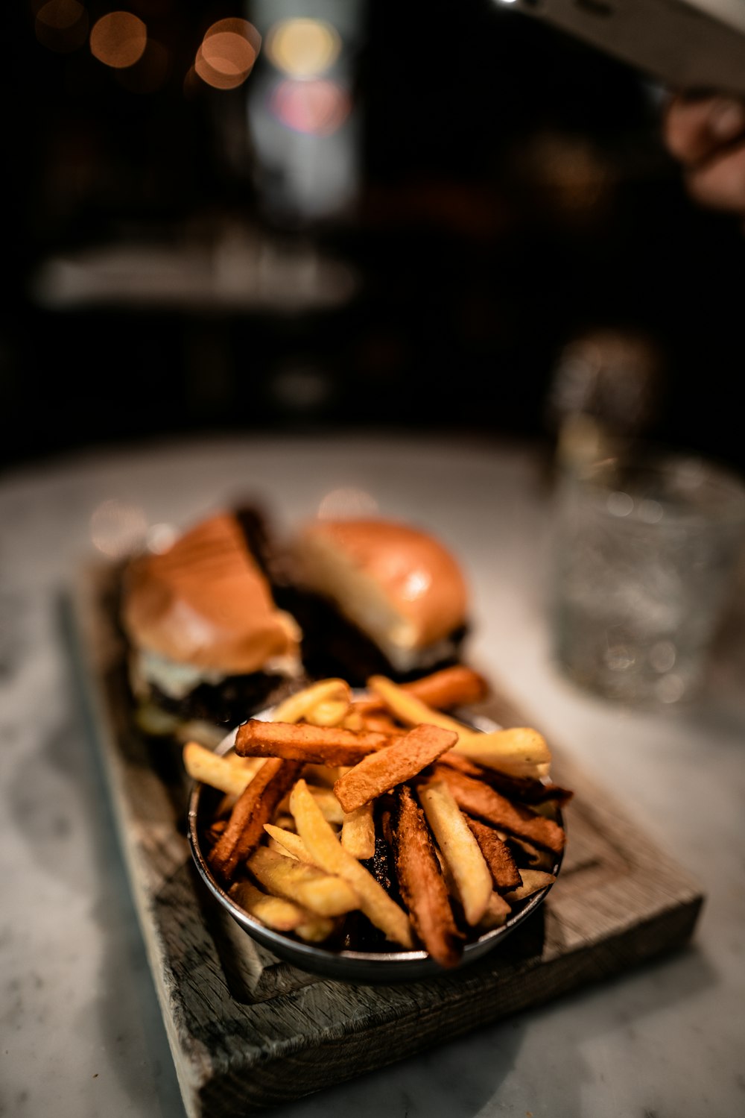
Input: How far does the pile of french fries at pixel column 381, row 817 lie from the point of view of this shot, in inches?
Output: Depth: 12.4 inches.
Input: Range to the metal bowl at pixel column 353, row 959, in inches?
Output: It's roughly 10.6 inches from the lens.
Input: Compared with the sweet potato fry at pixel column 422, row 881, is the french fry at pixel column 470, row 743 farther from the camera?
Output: Yep
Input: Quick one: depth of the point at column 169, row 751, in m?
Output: I'd estimate 0.429 metres.
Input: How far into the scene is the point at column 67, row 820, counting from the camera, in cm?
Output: The point at column 67, row 820 sits about 39.7 centimetres away.
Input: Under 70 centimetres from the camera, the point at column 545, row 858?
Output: Yep
